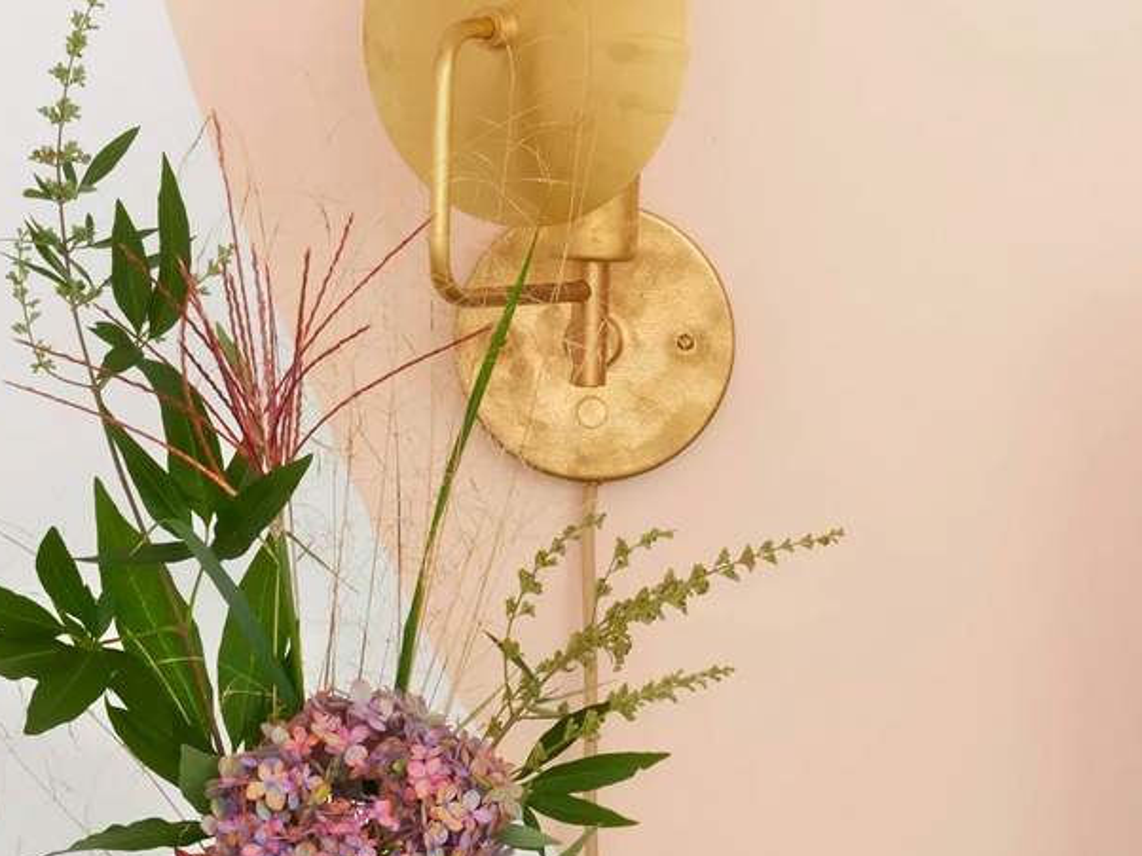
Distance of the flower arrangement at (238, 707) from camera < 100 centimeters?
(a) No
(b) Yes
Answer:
(a)
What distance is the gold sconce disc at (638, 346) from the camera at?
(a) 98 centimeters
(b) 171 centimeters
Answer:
(b)
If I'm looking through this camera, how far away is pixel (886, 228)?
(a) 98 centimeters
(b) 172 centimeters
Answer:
(b)
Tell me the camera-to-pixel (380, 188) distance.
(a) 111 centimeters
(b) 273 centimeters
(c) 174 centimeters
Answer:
(c)
